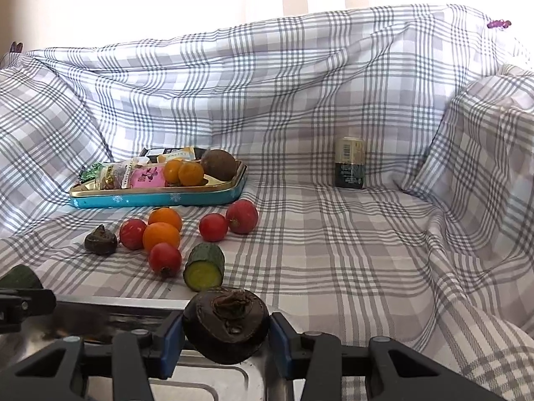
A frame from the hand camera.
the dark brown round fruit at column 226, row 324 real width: 3.6 centimeters
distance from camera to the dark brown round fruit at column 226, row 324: 12.6 centimeters
